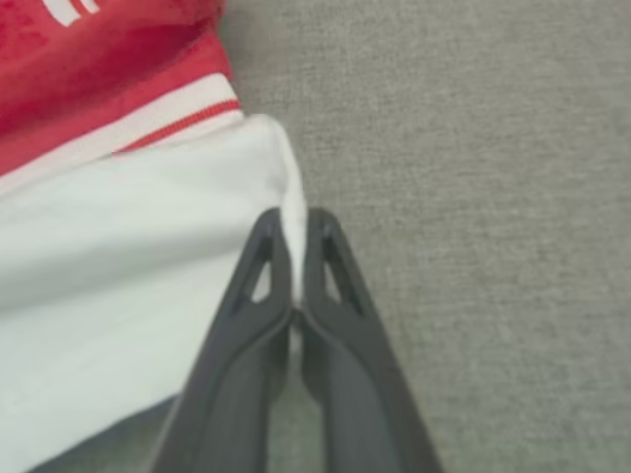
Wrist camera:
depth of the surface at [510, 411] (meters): 0.12
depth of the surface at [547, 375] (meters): 0.12
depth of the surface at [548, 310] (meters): 0.13
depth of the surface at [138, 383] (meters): 0.12
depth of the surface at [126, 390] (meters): 0.12
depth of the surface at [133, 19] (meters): 0.15
